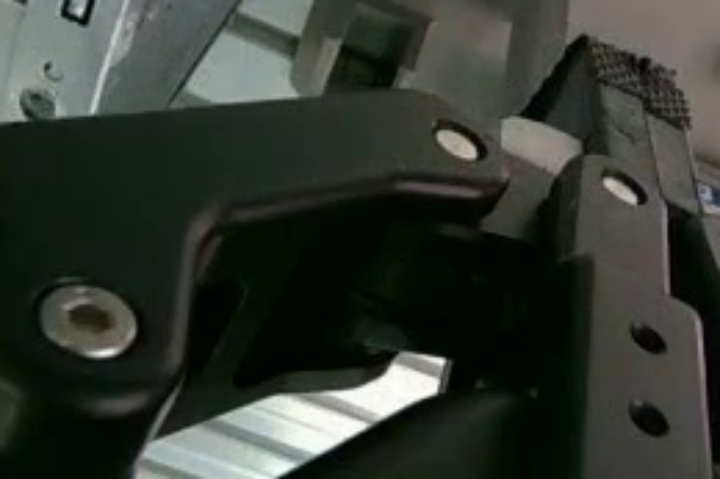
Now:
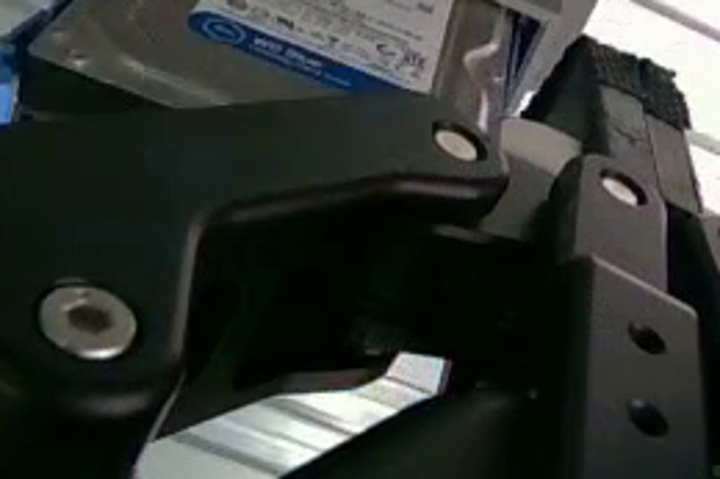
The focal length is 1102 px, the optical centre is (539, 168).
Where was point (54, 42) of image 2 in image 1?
hidden
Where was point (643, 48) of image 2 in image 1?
out of view
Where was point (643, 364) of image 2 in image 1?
on the gripper
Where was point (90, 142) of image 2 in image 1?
on the gripper
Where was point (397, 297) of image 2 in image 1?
on the gripper
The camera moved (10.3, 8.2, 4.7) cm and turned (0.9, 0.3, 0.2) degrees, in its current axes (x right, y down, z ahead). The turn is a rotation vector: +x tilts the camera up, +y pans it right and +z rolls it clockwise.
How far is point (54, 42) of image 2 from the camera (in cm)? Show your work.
In image 1: hidden, so can't triangulate
Depth by eye ≈ 22.7 cm
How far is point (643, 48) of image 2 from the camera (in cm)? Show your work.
In image 1: out of view, so can't triangulate
Depth by eye ≈ 38.6 cm
